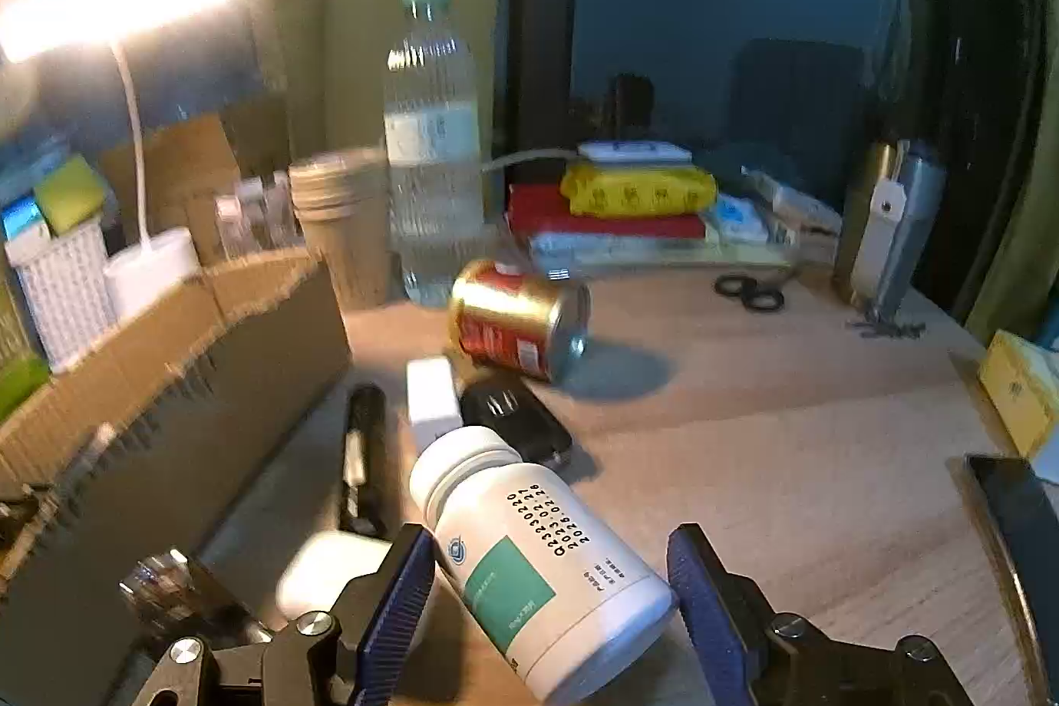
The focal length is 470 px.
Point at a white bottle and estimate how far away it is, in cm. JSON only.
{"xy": [539, 558], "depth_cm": 9.9}
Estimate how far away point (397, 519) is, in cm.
18.6
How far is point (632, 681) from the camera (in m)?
0.137
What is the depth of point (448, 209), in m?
0.284
